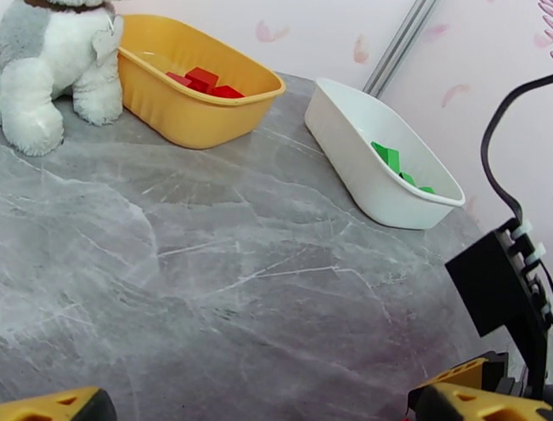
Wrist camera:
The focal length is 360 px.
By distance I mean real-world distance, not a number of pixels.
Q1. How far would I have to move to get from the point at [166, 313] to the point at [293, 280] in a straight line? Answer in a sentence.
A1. The actual distance between the point at [166, 313] and the point at [293, 280] is close to 0.105m.

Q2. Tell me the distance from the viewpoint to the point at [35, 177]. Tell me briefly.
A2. Measured from the camera, the point at [35, 177] is 0.228m away.

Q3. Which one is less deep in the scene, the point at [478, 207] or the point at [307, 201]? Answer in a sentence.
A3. Of the point at [307, 201] and the point at [478, 207], the one nearer the lens is the point at [307, 201].

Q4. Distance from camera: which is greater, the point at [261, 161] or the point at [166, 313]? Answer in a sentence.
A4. Of the pair the point at [261, 161] and the point at [166, 313], the one farther out is the point at [261, 161].

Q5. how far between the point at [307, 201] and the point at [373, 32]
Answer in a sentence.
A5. Measured in 3D, the distance from the point at [307, 201] to the point at [373, 32] is 0.500m.

